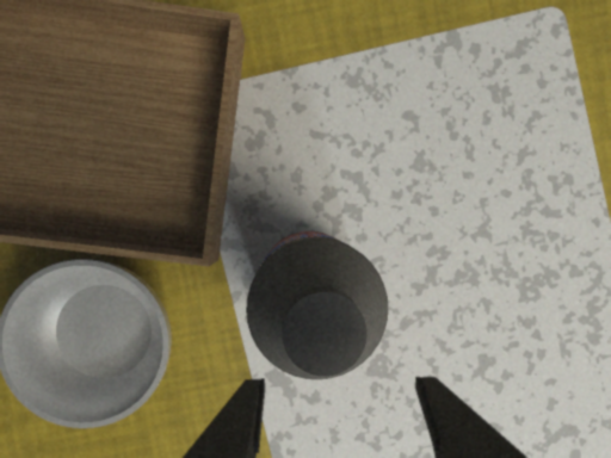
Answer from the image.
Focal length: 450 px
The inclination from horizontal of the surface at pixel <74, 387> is 47 degrees.
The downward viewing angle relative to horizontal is 87 degrees.
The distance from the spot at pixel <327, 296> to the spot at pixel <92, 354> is 19.9cm.
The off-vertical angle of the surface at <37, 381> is 24 degrees.
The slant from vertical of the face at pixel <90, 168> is 90 degrees.
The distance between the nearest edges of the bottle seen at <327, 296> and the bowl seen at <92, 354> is 5.4cm.
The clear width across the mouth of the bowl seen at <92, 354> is 9.0cm.
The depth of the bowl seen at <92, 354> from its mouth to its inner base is 2.8cm.
